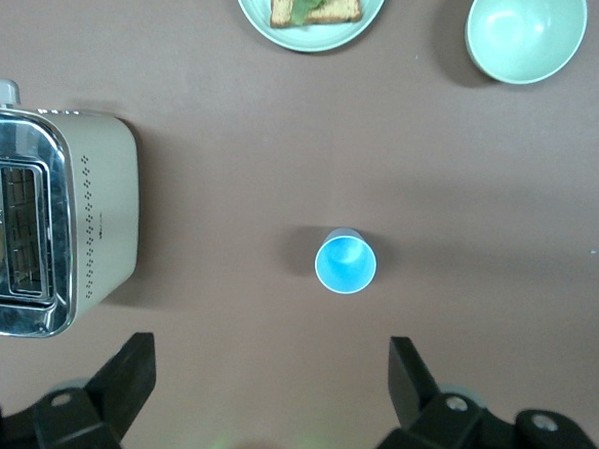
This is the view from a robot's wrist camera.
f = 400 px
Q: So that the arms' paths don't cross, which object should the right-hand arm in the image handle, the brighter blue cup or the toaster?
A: the brighter blue cup
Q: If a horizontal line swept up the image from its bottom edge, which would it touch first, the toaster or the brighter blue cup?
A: the brighter blue cup
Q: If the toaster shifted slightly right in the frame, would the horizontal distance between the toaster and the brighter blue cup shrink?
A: yes
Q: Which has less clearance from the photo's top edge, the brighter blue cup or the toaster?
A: the toaster
